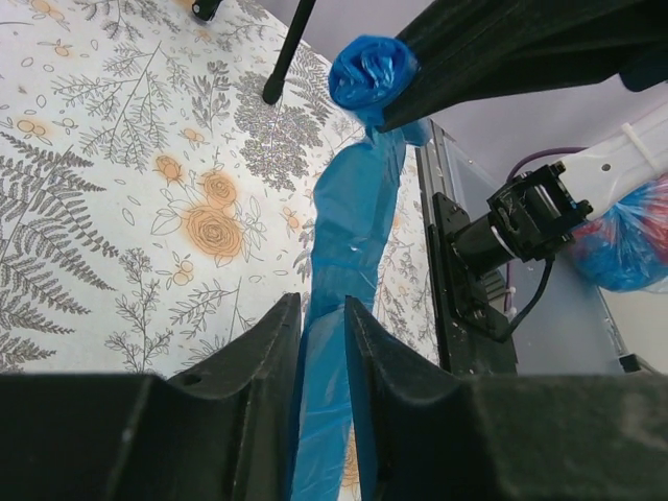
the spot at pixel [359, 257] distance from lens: 141 mm
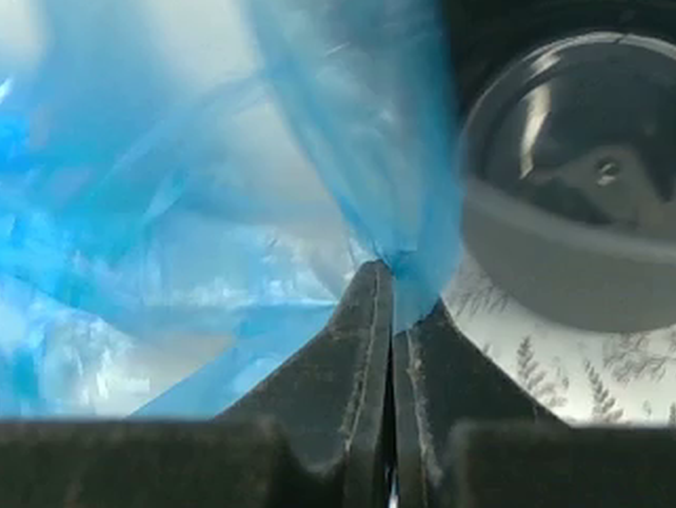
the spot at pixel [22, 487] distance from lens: 35 mm
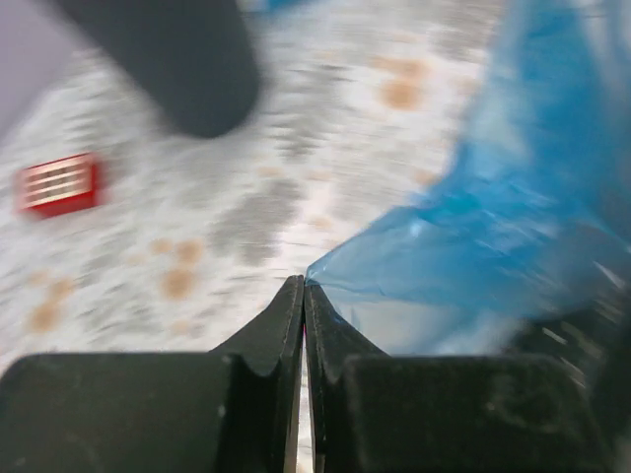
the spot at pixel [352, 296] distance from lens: 440 mm
